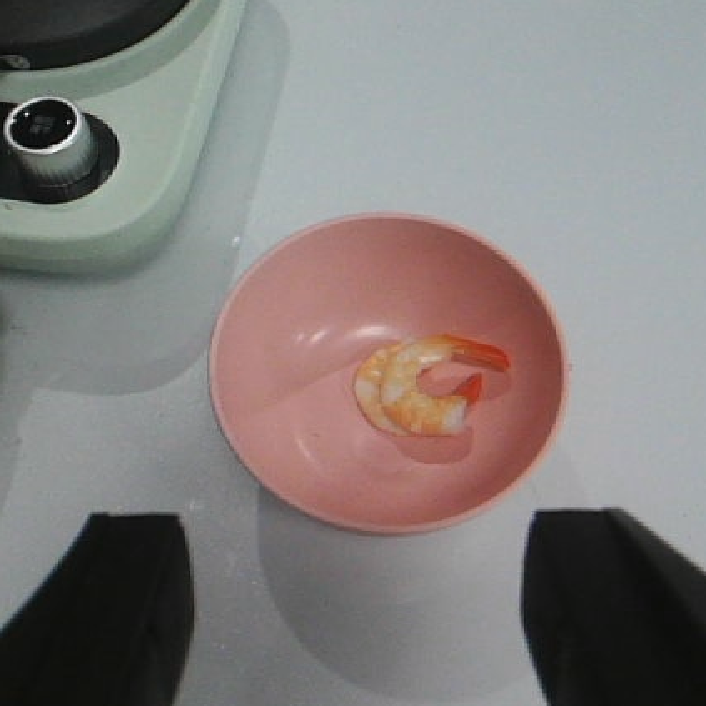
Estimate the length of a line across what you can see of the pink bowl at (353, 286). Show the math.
Physical size ≈ 13.3 cm
Edges: (211, 373), (566, 373)
Size in pixels = 566 - 211 = 355 px
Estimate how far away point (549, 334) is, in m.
0.32
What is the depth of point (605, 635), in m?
0.09
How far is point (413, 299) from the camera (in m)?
0.35
